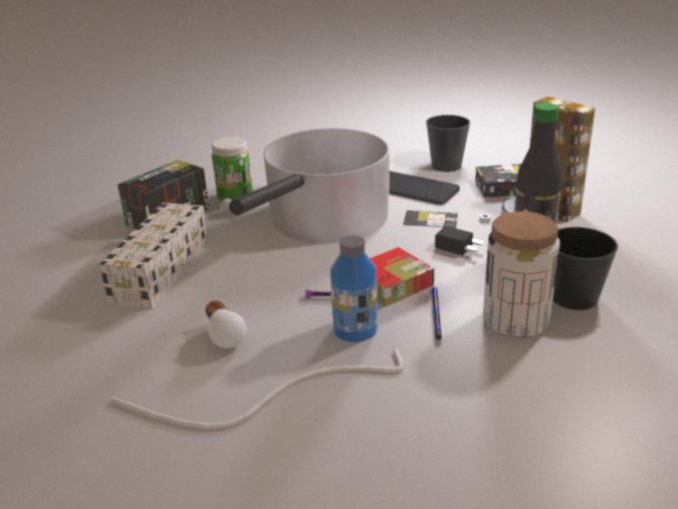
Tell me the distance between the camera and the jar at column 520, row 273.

85.4 cm

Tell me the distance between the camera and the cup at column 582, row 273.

91.3 cm

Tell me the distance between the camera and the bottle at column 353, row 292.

87.5 cm

